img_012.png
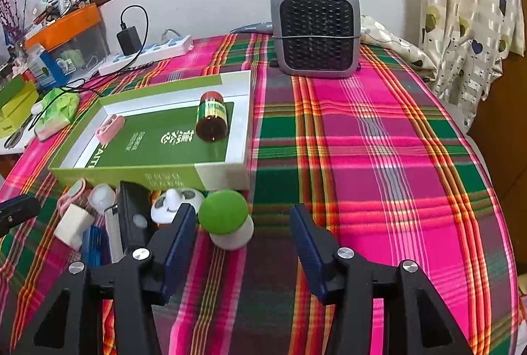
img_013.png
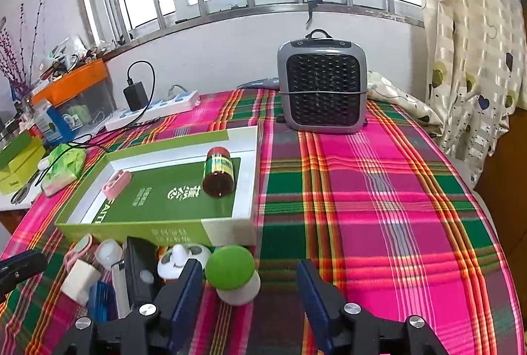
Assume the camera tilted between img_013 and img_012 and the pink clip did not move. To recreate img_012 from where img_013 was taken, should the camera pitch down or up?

down

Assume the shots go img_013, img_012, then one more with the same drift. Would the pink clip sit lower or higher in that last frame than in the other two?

higher

